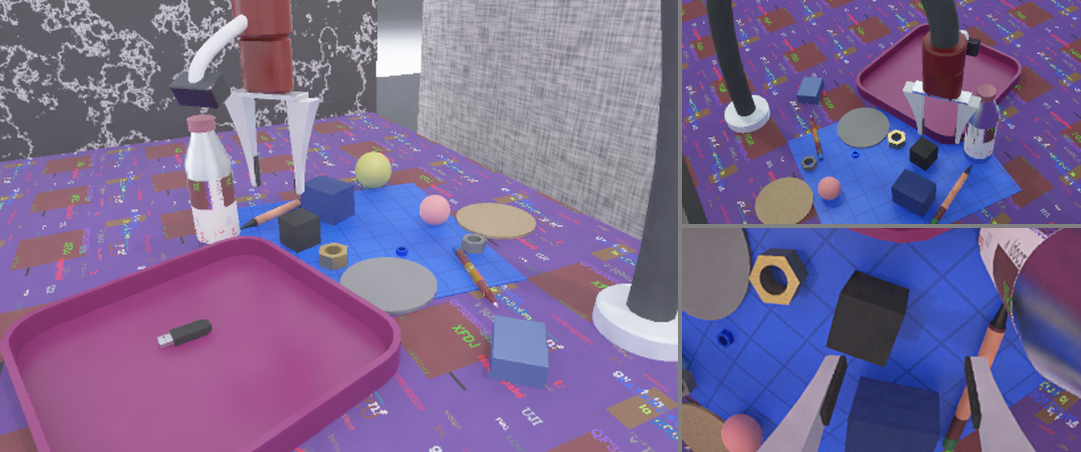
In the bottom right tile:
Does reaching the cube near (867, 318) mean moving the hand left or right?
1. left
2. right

1

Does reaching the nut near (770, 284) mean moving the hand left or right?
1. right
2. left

2

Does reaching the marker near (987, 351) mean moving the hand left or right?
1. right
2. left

1

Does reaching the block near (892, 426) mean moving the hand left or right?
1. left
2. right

1

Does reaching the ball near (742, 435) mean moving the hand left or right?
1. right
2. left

2

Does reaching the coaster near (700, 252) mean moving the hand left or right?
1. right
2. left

2

